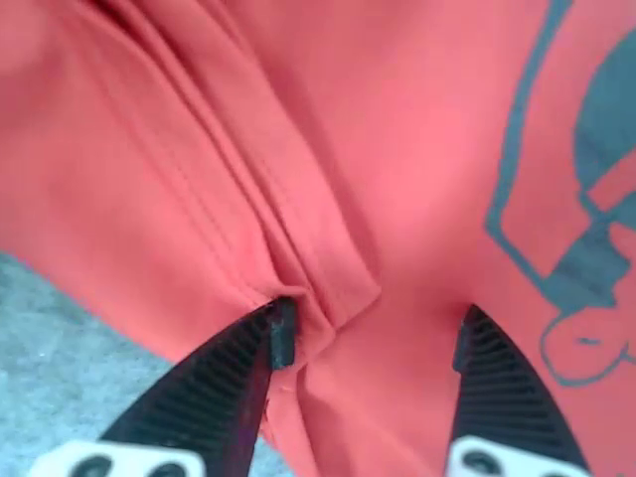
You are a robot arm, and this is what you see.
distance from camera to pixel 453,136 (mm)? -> Approximately 107 mm.
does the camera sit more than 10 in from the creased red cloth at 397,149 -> No.
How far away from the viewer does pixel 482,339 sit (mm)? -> About 109 mm from the camera.
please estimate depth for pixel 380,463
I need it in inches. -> Somewhere near 5.8 in.
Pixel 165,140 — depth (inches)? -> 4.2 in or so.
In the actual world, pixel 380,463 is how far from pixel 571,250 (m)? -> About 0.090 m, straight-line.
